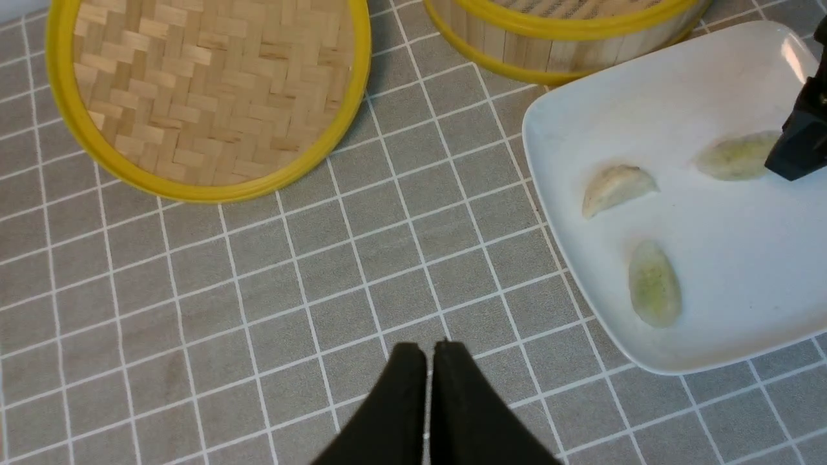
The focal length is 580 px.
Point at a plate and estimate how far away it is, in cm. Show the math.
Location: (743, 258)
Opposite edges: (652, 53), (753, 357)
Apparent size = √((753 - 652)² + (357 - 53)²) = 320 px
Real size ≈ 24.0 cm
Distance = focal length · real size / apparent size = 580 · 24.0 / 320 = 43.5 cm
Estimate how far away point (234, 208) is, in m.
0.473
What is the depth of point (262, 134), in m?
0.480
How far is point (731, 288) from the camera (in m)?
0.415
